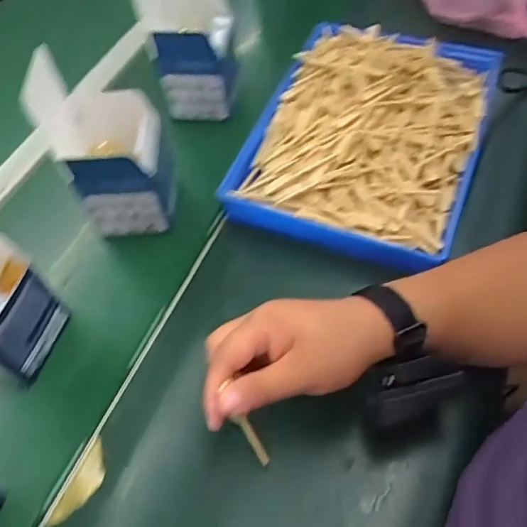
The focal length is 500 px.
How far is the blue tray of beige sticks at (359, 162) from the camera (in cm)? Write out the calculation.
Edge pixels: (261, 114), (472, 177)
Real size ≈ 24.3 cm
Apparent size = √((472 - 261)² + (177 - 114)²) = 220 px
Distance from the camera = focal length × real size / apparent size = 500 × 24.3 / 220 = 55.2 cm
